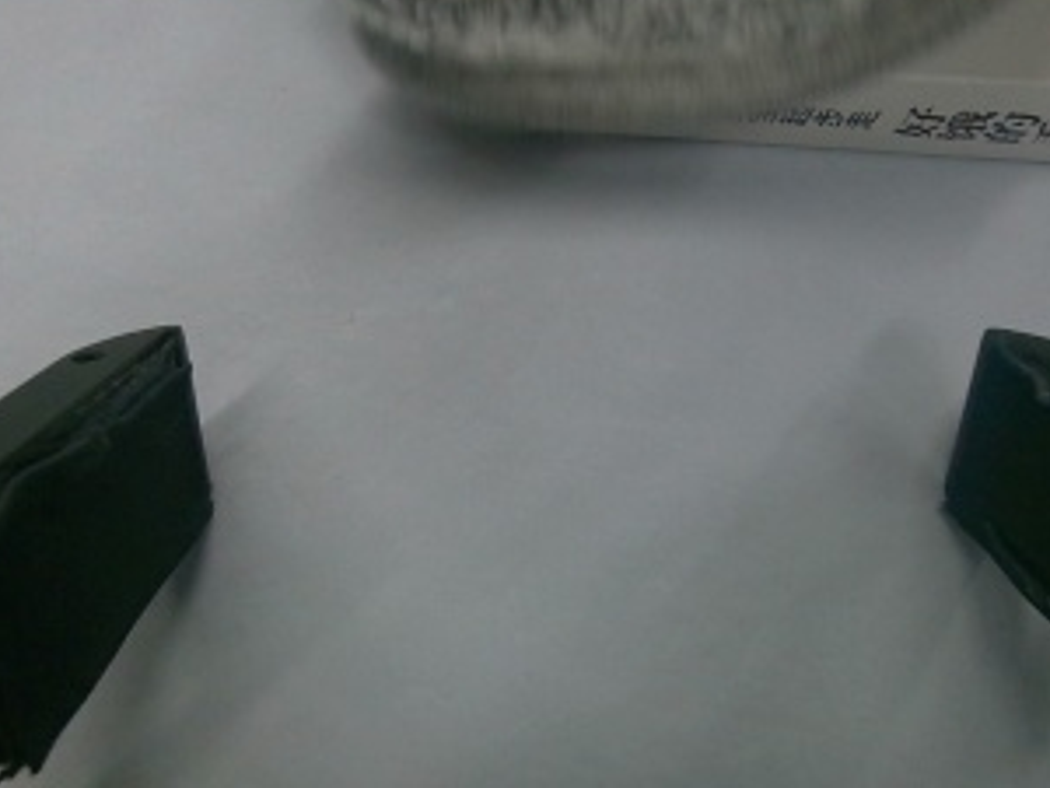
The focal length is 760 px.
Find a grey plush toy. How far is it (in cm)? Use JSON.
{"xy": [537, 36], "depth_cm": 9.7}
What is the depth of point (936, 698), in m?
0.09
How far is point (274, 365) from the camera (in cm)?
10.3
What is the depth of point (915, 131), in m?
0.11
